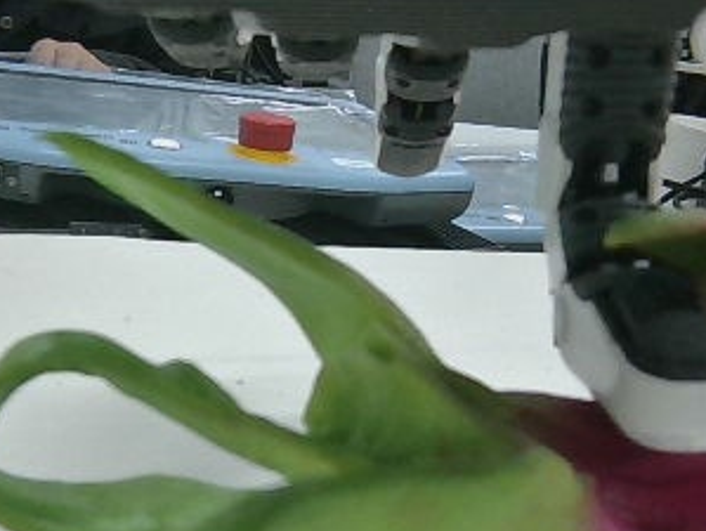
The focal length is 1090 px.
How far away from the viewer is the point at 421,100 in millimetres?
175

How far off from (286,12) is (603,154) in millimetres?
74

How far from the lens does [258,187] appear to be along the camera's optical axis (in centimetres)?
52.9

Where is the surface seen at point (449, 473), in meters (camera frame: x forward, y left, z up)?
(0.139, -0.012, -0.026)

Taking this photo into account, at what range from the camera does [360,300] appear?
5.83 inches

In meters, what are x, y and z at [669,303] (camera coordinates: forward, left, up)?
(0.142, -0.041, -0.005)

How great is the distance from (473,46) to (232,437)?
0.080 metres

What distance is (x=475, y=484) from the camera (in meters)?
0.137

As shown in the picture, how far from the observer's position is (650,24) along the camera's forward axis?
95 millimetres

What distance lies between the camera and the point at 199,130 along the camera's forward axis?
0.576 m

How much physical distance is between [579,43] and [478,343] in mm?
264

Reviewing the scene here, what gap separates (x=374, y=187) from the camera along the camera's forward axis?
0.551 metres

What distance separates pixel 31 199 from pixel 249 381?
214 mm

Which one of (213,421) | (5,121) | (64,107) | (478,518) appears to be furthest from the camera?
(64,107)

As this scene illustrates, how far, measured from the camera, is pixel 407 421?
14.4 cm

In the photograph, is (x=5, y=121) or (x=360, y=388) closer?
(x=360, y=388)

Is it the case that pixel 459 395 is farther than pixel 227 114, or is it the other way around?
pixel 227 114

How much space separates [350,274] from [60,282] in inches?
10.19

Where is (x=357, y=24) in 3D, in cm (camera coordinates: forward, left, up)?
(9.7, 0.0, 2.1)

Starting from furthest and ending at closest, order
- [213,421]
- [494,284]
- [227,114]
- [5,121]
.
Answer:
[227,114]
[5,121]
[494,284]
[213,421]

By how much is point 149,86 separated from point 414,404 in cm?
57.4

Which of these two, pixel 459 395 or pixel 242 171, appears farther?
pixel 242 171

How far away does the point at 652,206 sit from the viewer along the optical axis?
15.6cm
